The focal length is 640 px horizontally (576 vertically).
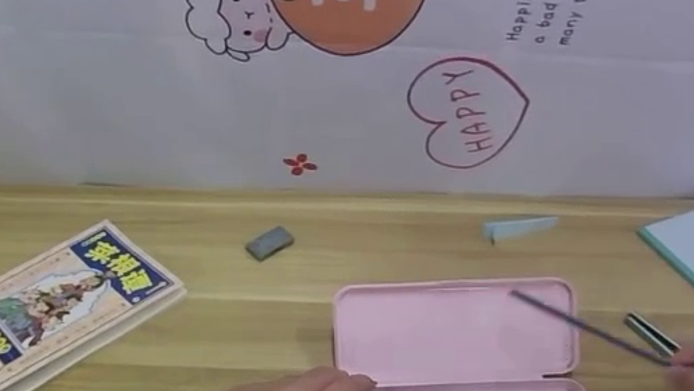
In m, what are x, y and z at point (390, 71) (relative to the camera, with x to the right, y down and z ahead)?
(0.038, -0.119, 0.600)

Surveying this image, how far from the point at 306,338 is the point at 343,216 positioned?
0.552 ft

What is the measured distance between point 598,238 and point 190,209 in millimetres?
421

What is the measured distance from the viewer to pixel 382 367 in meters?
0.520

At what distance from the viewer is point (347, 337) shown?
520 mm

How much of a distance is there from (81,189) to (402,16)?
1.322ft

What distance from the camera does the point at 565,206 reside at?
0.696 m

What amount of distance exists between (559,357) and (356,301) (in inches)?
7.07

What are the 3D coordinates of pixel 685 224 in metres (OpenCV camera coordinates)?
(0.344, 0.035, 0.677)

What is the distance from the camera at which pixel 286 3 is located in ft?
1.794

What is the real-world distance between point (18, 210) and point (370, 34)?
41.8 cm

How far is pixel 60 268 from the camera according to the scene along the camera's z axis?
0.610m

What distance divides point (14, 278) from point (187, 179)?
0.691 feet

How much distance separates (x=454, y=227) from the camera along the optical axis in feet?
2.188

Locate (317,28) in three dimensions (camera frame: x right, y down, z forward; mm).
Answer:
(-25, -151, 564)

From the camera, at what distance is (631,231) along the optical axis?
67.2 centimetres

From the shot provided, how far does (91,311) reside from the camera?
556 mm

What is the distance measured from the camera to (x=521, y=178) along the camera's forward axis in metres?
0.697
